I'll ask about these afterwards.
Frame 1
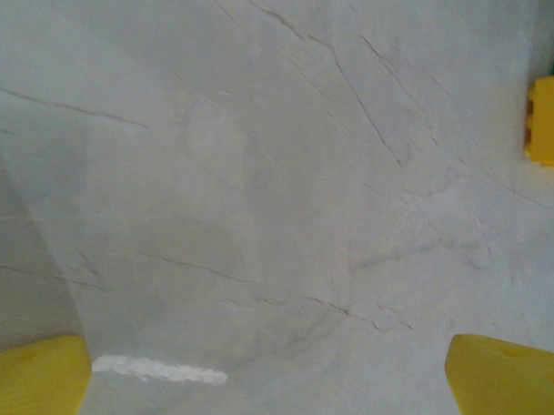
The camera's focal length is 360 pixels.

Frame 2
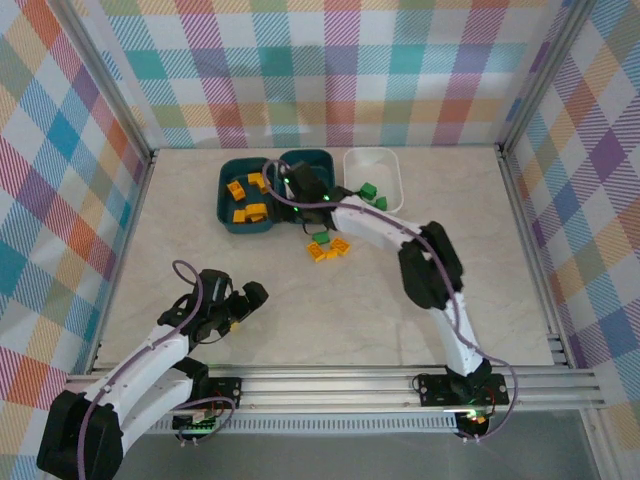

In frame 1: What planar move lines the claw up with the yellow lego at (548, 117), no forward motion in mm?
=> Right by 161 mm, up by 36 mm
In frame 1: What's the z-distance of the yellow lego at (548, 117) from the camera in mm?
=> 201 mm
